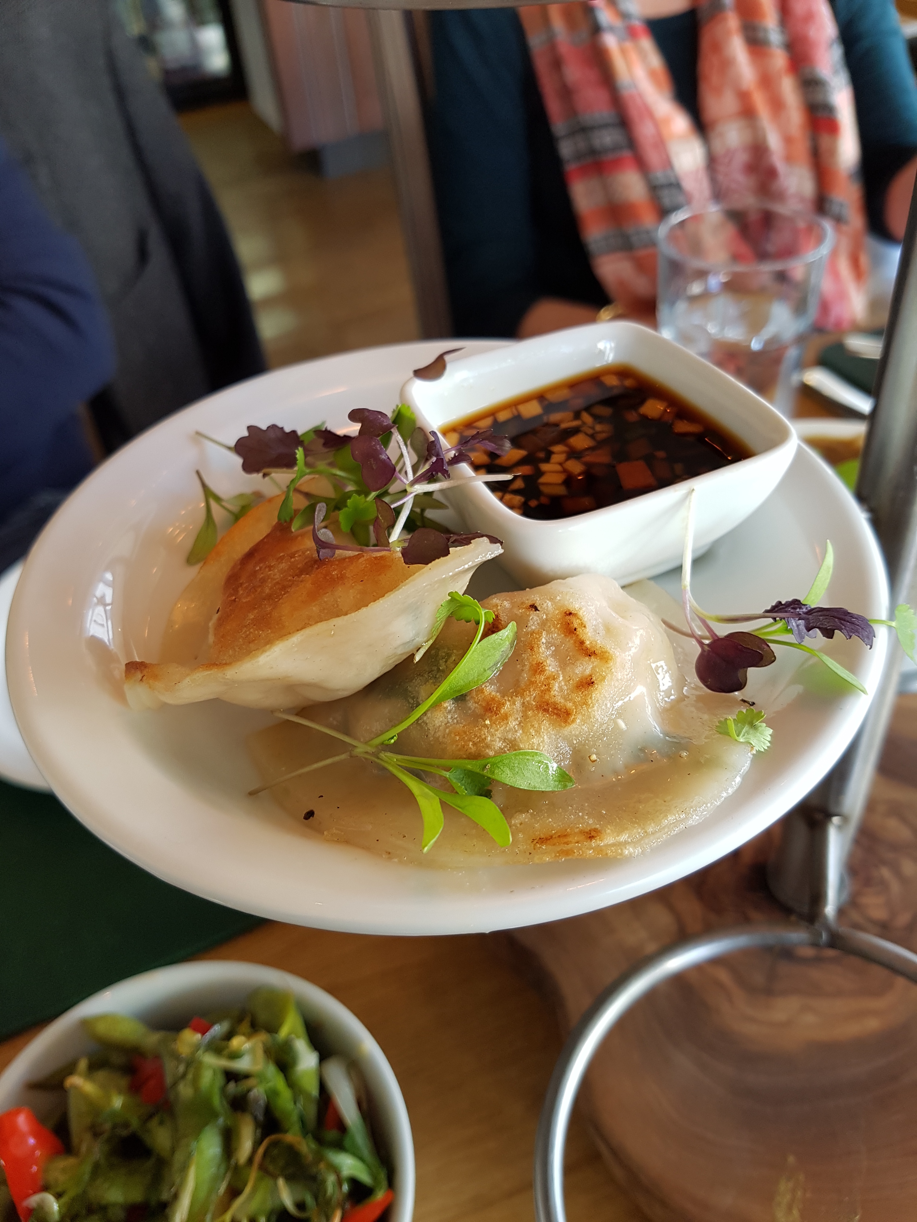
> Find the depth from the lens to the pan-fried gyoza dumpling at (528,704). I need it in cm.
22.0
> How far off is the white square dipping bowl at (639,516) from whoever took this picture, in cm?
23.9
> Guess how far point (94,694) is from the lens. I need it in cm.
23.7
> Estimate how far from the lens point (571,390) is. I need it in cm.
28.8
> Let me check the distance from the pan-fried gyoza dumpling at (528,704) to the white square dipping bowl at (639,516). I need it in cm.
4.7
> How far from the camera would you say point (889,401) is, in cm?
22.5
